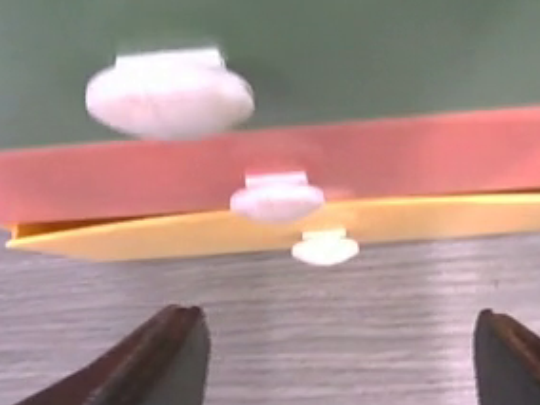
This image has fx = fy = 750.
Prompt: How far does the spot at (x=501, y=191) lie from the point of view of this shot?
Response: 19.7 cm.

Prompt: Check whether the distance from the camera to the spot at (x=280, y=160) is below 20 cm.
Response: Yes.

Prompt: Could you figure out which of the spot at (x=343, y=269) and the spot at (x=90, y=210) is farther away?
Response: The spot at (x=343, y=269).

